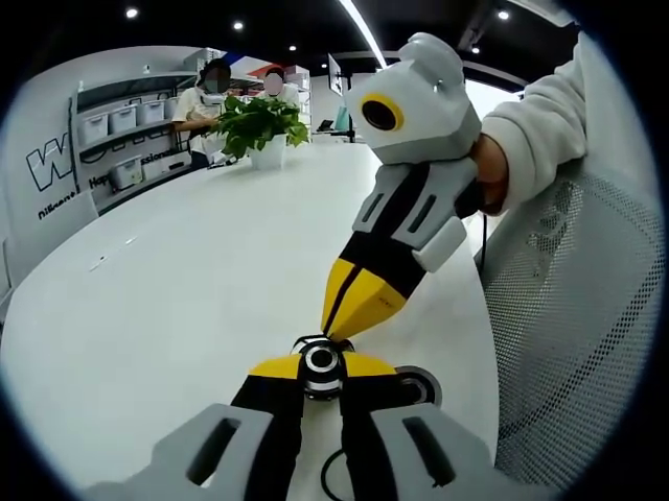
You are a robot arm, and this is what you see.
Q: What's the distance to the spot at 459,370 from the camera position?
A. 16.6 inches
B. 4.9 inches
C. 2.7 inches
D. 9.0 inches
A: B. 4.9 inches
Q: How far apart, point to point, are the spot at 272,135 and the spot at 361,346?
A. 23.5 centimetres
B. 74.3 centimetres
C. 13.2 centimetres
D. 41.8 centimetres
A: B. 74.3 centimetres
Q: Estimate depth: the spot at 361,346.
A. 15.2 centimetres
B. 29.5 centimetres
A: A. 15.2 centimetres
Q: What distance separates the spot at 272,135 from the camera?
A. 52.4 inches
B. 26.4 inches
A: B. 26.4 inches
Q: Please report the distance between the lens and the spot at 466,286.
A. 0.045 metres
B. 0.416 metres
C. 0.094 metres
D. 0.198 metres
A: D. 0.198 metres
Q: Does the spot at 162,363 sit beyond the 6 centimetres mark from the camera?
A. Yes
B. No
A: A. Yes
